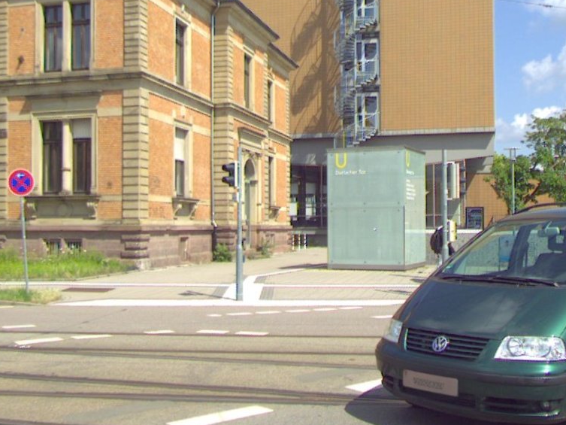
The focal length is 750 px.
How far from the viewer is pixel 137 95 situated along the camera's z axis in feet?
83.7

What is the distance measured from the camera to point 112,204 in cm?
2573

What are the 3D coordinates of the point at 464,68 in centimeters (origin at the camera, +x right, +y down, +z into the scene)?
(1208, -921, 4978)

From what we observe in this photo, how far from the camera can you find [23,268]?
865 inches

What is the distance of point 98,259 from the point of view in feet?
80.8

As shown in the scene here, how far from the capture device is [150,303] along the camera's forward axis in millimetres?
16495

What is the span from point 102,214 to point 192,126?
6018 mm

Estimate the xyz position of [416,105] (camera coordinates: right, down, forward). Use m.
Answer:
(9.01, -6.96, 50.60)

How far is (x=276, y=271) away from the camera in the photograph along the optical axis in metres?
25.4

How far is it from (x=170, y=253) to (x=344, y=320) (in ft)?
51.6

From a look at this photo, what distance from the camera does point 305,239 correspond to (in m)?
49.0

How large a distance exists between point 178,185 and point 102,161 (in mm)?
4567

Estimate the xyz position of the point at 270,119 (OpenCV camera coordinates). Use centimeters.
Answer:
(-68, -447, 3750)

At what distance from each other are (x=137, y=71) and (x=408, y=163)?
385 inches

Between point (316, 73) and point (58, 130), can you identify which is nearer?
point (58, 130)

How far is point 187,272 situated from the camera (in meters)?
24.4

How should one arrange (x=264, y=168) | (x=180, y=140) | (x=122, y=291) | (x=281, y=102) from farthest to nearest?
1. (x=281, y=102)
2. (x=264, y=168)
3. (x=180, y=140)
4. (x=122, y=291)

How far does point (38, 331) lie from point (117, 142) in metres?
15.3

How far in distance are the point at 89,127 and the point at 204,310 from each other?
1352cm

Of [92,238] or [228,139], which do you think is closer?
[92,238]

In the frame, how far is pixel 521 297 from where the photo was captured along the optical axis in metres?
5.53

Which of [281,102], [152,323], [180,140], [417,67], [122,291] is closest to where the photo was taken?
[152,323]

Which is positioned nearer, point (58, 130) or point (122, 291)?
point (122, 291)
